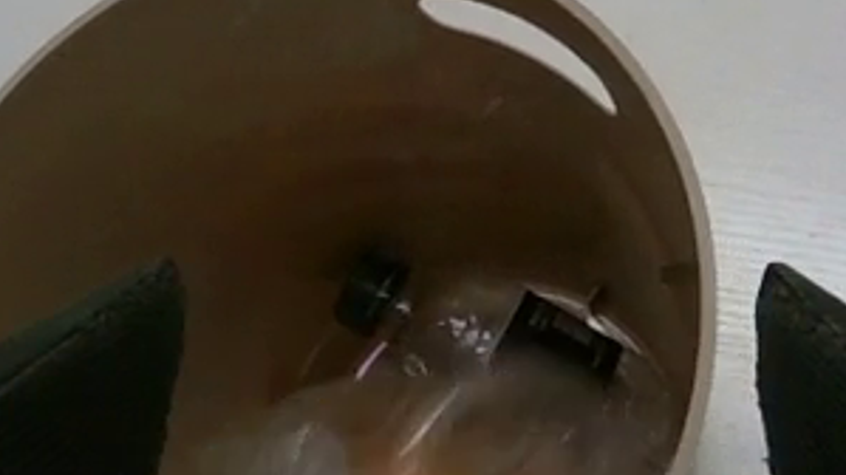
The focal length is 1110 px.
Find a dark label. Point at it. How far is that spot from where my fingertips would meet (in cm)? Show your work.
Where the fingertips would meet: pixel (465, 290), depth ≈ 14.9 cm
Dark label: pixel (547, 326), depth ≈ 38.9 cm
Ahead = object depth - fingertip depth = 38.9 - 14.9 = 24.0 cm
Right of the fingertips ≈ 1.8 cm
Down from the fingertips ≈ 3.9 cm
Straight-line distance = sqrt(ahead^2 + right^2 + down^2) = sqrt(24.0^2 + 1.8^2 + 3.9^2) = 24.4 cm
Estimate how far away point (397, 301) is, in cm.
40.7
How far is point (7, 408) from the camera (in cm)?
10.0
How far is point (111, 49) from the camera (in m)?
0.282
